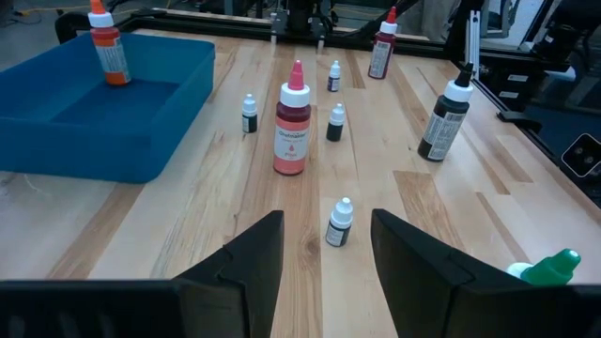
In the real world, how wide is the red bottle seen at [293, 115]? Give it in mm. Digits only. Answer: 32
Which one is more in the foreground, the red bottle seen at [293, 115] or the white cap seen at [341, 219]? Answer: white cap
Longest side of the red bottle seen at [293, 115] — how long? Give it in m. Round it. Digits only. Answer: 0.12
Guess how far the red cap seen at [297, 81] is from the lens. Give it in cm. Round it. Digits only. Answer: 28
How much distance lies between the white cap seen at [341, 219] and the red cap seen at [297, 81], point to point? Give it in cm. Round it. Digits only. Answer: 13
